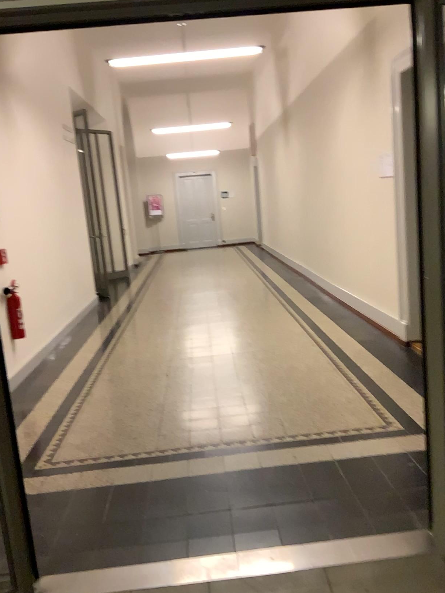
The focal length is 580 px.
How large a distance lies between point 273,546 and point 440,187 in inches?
62.7

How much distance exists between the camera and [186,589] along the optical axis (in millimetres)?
2223

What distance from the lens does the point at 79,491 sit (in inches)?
122

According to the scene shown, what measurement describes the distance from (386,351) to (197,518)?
2.75m

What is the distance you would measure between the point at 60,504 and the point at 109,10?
2.31 meters

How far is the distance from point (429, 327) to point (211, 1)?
55.3 inches

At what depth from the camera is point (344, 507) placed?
2.70m

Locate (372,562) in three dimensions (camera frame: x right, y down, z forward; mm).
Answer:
(591, 1050, 2298)

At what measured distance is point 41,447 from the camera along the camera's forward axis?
12.0 feet

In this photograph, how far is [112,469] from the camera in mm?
3270

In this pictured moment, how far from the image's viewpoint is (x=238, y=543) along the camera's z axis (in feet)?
8.19

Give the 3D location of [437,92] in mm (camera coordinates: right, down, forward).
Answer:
(746, -708, 2003)

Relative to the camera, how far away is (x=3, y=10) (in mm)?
1984

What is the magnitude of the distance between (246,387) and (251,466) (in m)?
1.31

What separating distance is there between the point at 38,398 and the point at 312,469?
2.42m

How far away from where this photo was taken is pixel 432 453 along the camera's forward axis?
223 cm

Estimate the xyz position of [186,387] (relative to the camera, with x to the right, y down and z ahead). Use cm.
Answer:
(-29, 72, 461)

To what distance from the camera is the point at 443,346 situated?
2153mm
